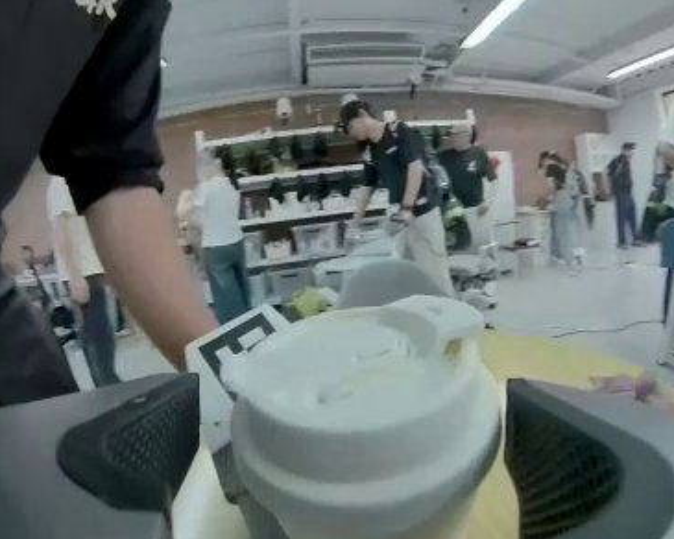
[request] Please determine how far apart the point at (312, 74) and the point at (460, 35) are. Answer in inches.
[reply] Approximately 65.8 inches.
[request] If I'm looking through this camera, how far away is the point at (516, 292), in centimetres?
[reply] Roughly 261.1 centimetres.
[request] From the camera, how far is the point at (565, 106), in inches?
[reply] Roughly 134.1 inches from the viewpoint.
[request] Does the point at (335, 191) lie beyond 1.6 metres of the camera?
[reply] yes
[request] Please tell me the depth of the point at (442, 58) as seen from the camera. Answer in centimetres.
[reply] Somewhere near 282.3 centimetres.
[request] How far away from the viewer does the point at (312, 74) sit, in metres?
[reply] Depth: 2.777 metres.
